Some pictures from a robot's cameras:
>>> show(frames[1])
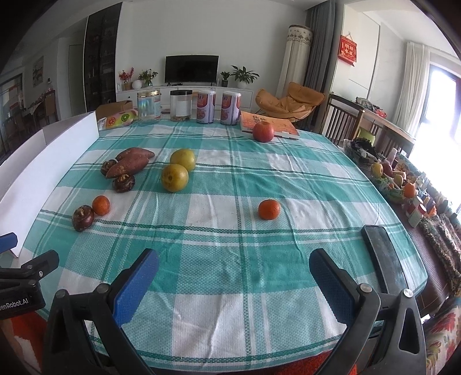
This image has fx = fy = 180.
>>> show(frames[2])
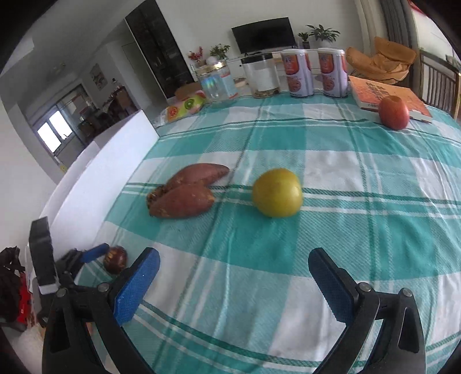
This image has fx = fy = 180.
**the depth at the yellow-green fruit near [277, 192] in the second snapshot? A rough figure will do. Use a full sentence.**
The range from the camera to the yellow-green fruit near [277, 192] in the second snapshot is 16cm.

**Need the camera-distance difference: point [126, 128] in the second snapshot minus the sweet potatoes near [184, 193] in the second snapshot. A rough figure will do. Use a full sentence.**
From the camera, point [126, 128] in the second snapshot is more distant than the sweet potatoes near [184, 193] in the second snapshot by 14cm.

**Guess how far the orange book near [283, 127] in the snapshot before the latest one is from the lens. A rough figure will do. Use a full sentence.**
By my estimate, the orange book near [283, 127] in the snapshot before the latest one is 59cm from the camera.

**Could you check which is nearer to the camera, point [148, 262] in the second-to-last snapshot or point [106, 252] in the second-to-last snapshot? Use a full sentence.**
Looking at point [148, 262] in the second-to-last snapshot and point [106, 252] in the second-to-last snapshot, the camera sits closer to point [148, 262] in the second-to-last snapshot.

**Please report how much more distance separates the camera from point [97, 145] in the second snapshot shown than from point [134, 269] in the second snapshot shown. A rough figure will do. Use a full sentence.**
From the camera, point [97, 145] in the second snapshot shown is more distant than point [134, 269] in the second snapshot shown by 41cm.

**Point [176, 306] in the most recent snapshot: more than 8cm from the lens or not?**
Yes

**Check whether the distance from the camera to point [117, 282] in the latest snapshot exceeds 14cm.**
No

